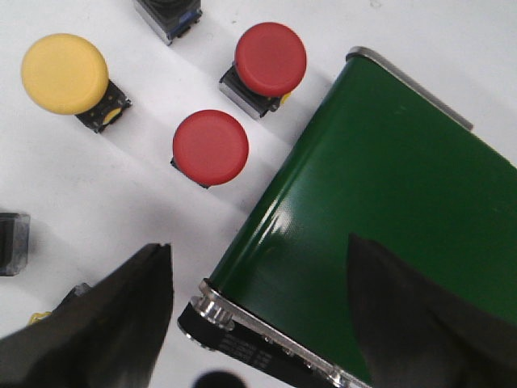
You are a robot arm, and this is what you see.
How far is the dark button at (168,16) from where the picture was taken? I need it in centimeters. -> Maybe 23.6 centimetres.
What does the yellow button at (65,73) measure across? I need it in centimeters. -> My estimate is 3.6 centimetres.
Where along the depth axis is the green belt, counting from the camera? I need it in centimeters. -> About 22.4 centimetres.
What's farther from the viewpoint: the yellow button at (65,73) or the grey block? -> That would be the grey block.
